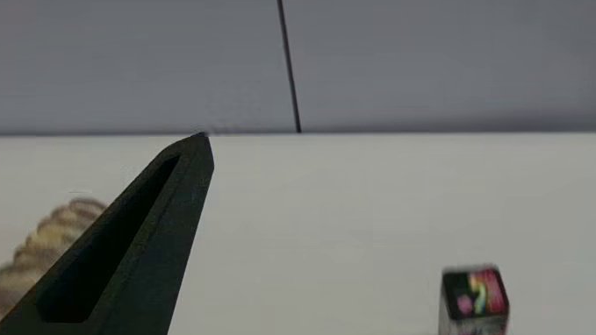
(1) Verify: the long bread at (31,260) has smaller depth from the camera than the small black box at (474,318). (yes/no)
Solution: no
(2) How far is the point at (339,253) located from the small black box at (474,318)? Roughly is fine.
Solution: roughly 7 in
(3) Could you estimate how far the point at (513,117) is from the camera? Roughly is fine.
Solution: roughly 25 in
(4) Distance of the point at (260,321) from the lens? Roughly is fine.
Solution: roughly 19 in
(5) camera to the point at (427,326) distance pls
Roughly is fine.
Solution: roughly 18 in
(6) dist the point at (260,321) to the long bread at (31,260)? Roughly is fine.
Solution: roughly 8 in
